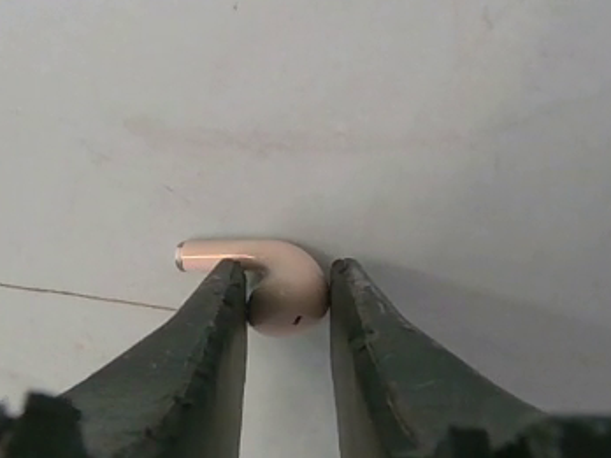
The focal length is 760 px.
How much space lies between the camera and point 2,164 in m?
0.154

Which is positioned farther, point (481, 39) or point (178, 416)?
point (481, 39)

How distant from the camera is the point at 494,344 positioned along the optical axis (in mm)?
152

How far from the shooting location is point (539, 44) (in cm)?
13.5

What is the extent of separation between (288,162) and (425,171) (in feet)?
0.086

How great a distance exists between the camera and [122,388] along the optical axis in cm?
8.6

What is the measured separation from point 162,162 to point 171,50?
0.022m

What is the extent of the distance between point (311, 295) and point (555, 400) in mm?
54

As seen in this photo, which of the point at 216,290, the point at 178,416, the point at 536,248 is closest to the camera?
the point at 178,416

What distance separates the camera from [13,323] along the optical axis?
0.164 metres

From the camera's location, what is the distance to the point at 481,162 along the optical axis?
5.59 inches

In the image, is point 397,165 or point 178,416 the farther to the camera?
point 397,165

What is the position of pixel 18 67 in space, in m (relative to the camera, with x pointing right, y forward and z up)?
(-0.057, 0.147, 0.032)

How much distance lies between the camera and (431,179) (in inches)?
5.68

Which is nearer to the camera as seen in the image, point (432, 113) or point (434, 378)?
point (434, 378)

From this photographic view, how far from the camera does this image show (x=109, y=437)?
2.74 inches

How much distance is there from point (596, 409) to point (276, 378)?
0.065 m

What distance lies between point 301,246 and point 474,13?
55 millimetres

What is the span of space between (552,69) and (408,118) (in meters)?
0.027

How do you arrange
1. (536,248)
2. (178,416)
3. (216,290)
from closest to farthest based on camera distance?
(178,416)
(216,290)
(536,248)

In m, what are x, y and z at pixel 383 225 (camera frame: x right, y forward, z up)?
(0.015, 0.148, 0.001)

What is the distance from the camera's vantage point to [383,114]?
142 millimetres

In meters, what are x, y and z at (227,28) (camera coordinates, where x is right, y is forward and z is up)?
(-0.015, 0.140, 0.038)
